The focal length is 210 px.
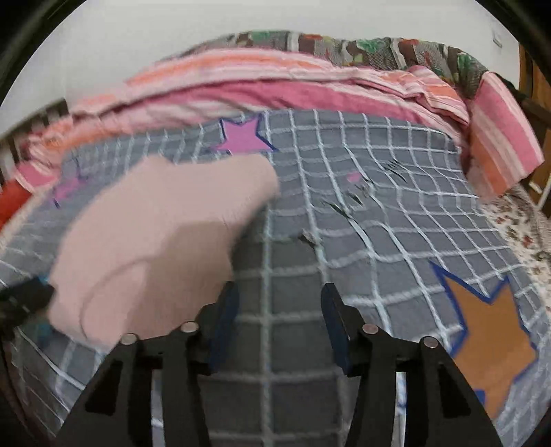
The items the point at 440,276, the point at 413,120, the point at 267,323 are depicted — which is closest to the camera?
the point at 267,323

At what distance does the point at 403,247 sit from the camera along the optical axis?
0.172 m

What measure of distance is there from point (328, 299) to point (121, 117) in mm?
562

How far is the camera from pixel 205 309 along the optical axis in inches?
3.54

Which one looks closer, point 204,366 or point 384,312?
point 204,366

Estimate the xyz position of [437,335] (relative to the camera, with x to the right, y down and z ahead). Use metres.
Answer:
(0.108, 0.069, 0.102)

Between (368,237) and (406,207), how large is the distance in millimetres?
96

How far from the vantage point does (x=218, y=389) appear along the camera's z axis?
90 millimetres

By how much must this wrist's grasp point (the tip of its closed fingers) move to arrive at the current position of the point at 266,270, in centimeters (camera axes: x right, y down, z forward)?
(-1.1, -1.0, 2.6)

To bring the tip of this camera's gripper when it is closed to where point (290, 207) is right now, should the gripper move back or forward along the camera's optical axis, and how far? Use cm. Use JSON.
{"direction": "forward", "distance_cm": 9.0}

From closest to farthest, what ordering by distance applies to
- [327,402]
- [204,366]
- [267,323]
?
[204,366], [327,402], [267,323]

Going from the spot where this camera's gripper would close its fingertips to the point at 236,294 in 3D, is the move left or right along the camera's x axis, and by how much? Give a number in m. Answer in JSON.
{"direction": "left", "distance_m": 0.025}

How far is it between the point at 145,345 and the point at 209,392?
1.97 inches

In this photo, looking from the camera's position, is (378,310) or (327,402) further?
(378,310)

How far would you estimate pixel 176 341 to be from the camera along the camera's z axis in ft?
0.218

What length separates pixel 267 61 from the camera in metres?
0.314

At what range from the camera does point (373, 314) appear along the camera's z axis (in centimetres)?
12.2

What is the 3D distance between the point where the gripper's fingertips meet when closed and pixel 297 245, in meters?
0.054

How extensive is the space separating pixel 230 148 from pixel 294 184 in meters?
0.148

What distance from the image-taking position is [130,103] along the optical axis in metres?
0.329

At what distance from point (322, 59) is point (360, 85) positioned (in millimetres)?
132

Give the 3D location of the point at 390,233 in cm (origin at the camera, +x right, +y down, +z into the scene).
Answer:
(10.7, 0.0, 18.6)

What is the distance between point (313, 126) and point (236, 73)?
18.3 cm

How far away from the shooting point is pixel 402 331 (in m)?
0.110

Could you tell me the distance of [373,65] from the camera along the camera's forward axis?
35.2 centimetres

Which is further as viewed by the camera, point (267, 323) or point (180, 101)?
point (180, 101)

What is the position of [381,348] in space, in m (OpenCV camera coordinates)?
(0.037, 0.042, 0.064)
